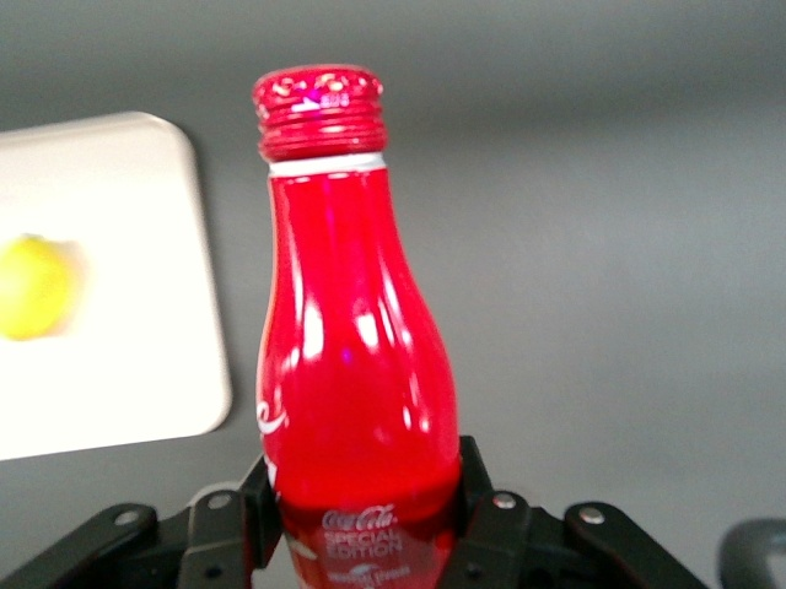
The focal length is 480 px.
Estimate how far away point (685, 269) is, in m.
0.391
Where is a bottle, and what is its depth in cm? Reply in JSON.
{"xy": [356, 393], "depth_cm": 10.1}
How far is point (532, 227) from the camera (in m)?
0.392
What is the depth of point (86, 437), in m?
0.406
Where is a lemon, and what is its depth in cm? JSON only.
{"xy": [37, 273], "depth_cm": 35.3}
